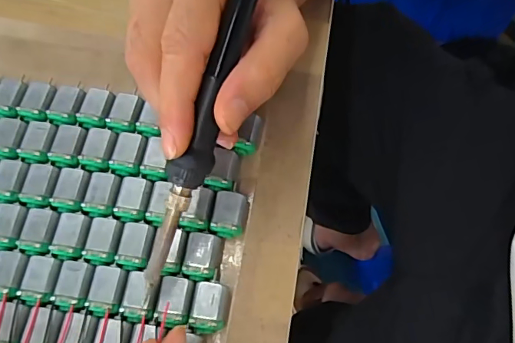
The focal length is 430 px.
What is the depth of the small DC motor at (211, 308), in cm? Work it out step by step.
Endpoints: (209, 281), (209, 334)
True size ≈ 3.0 cm
Apparent size = 334 − 281 = 53 px
Distance from the camera = focal length × true size / apparent size = 430 × 3.0 / 53 = 24.3 cm
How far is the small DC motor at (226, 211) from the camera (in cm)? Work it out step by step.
Endpoints: (235, 192), (224, 238)
True size ≈ 2.9 cm
Apparent size = √((235 − 224)² + (238 − 192)²) = 47 px
Distance from the camera = focal length × true size / apparent size = 430 × 2.9 / 47 = 26.5 cm
